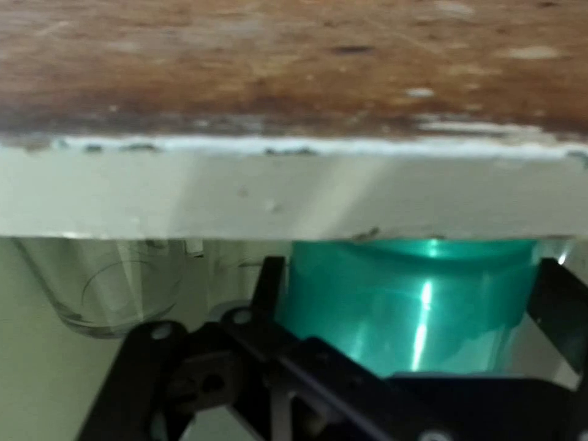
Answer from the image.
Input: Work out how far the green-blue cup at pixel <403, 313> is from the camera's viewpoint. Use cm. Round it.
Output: 13 cm
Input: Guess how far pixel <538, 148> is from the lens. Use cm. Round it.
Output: 8 cm
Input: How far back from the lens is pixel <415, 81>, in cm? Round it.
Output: 11 cm
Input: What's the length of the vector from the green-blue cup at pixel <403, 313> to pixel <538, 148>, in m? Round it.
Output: 0.07 m
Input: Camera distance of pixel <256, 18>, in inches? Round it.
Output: 6 in
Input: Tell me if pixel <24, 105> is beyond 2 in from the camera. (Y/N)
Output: Y
